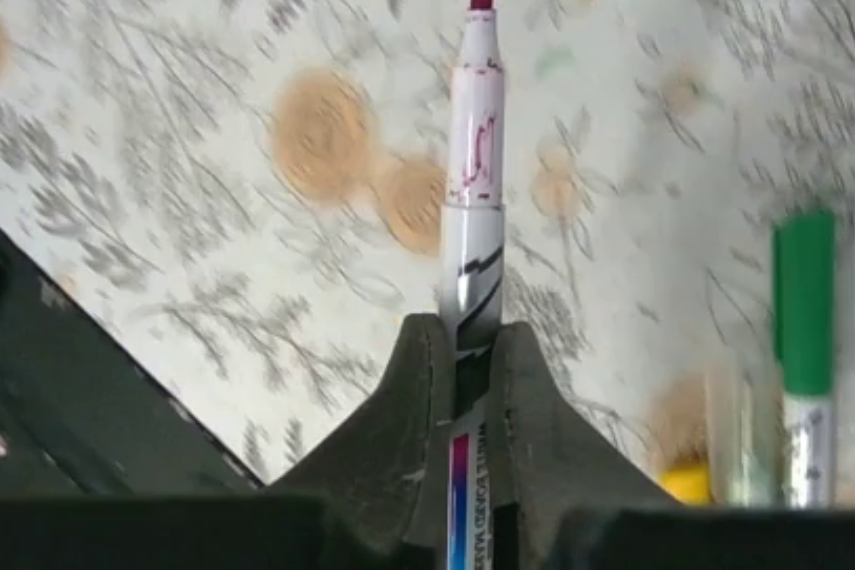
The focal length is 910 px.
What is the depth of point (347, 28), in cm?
26.8
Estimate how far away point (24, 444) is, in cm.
36.1
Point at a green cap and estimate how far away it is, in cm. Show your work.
Position in the image: (803, 242)
Opposite edges: (803, 213), (803, 396)
Span in the image = 396 − 213 = 183 px
Physical span ≈ 4.1 cm
Depth = focal length × physical span / span in the image = 910 × 4.1 / 183 = 20.4 cm
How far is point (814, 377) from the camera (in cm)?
20.1
